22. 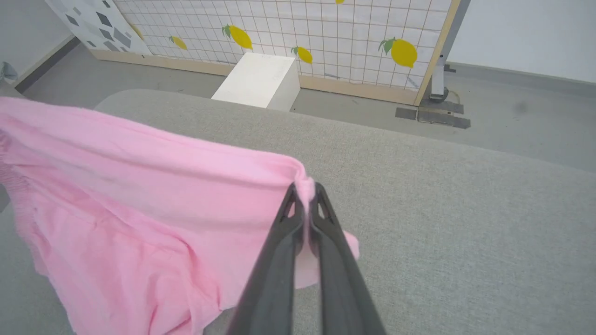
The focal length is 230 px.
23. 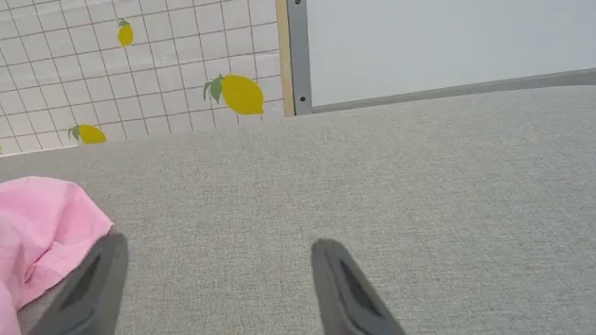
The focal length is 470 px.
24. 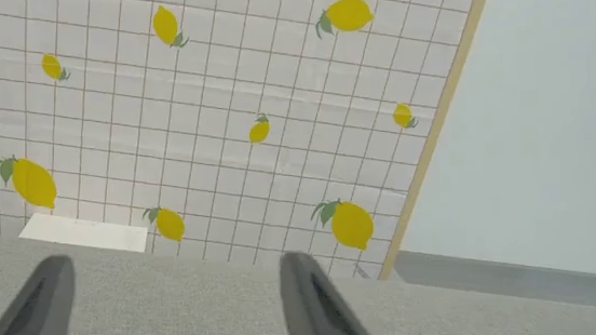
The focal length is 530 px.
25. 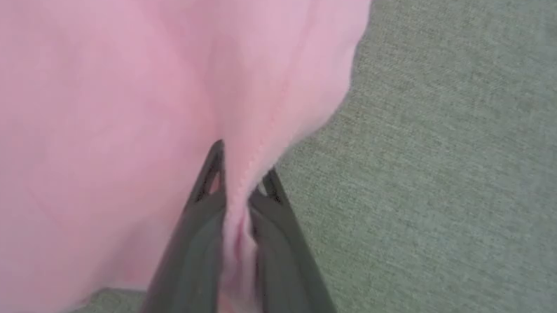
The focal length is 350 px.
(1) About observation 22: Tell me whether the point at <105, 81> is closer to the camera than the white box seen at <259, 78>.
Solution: no
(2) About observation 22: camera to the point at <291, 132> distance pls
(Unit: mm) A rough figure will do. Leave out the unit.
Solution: 390
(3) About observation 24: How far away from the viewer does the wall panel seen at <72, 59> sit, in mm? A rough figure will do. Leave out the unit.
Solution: 831
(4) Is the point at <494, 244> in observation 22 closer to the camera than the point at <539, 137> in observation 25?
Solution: no
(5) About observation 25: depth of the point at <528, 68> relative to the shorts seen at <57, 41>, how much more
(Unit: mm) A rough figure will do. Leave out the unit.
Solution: 30
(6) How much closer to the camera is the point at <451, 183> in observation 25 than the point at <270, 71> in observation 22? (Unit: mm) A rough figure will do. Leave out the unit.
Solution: 702
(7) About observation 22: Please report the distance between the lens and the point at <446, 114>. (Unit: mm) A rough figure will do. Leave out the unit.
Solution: 793
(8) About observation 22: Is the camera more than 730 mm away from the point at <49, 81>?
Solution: yes
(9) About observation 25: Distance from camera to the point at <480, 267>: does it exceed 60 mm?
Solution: yes
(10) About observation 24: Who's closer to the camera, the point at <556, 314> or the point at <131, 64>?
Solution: point at <556, 314>
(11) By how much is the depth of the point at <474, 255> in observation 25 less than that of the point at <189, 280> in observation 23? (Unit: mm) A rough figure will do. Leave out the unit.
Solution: 119
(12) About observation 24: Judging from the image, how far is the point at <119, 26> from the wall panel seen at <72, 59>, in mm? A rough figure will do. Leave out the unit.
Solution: 94
